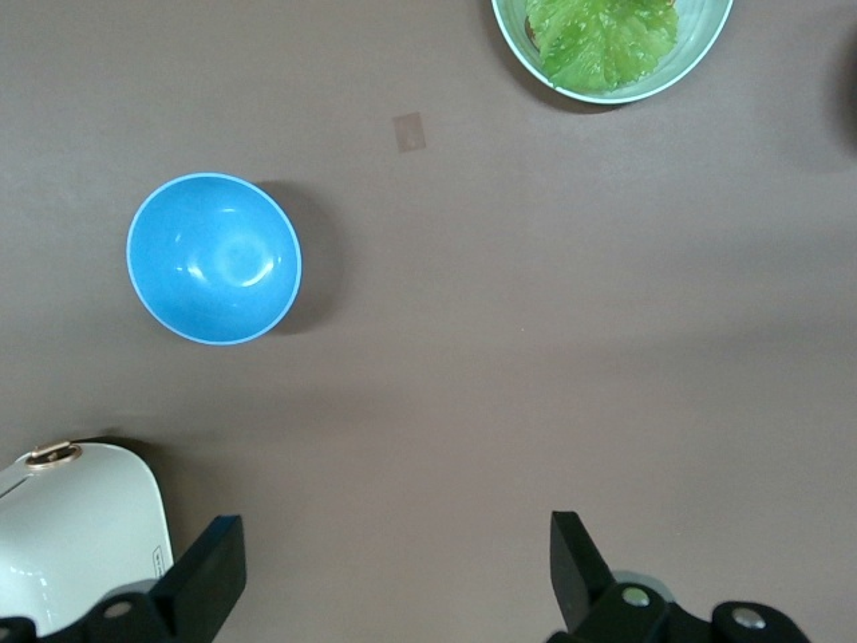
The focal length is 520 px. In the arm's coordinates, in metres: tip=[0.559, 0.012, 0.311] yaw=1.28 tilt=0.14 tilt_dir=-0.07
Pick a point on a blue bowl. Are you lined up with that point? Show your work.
Blue bowl: at (212, 244)
Spot straight below the gripper: (410, 317)
Offset right in the picture ≈ -0.170 m
Offset up in the picture ≈ 0.071 m
Picture right, in the arm's axes = (cos(yaw), sin(yaw)) = (cos(1.28), sin(1.28)) = (0.287, 0.958)
Picture up, in the arm's axes = (-sin(yaw), cos(yaw)) = (-0.958, 0.287)
Move = offset right · picture right + offset up · picture up = -0.170 · (0.287, 0.958) + 0.071 · (-0.958, 0.287) = (-0.117, -0.142) m
Goal = tip + move = (0.559, 0.012) + (-0.117, -0.142) = (0.442, -0.130) m
Length of the move = √((-0.117)² + (-0.142)²) = 0.184 m
Lined up (within 0.02 m)? 0.184 ≥ 0.02, so no
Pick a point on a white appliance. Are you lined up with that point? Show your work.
White appliance: at (85, 535)
Spot straight below the gripper: (410, 317)
Offset right in the picture ≈ -0.243 m
Offset up in the picture ≈ -0.132 m
Picture right, in the arm's axes = (cos(yaw), sin(yaw)) = (cos(1.28), sin(1.28)) = (0.287, 0.958)
Picture up, in the arm's axes = (-sin(yaw), cos(yaw)) = (-0.958, 0.287)
Move = offset right · picture right + offset up · picture up = -0.243 · (0.287, 0.958) + (-0.132) · (-0.958, 0.287) = (0.057, -0.271) m
Goal = tip + move = (0.559, 0.012) + (0.057, -0.271) = (0.616, -0.259) m
Length of the move = √(0.057² + (-0.271)²) = 0.277 m
Lined up (within 0.02 m)? 0.277 ≥ 0.02, so no
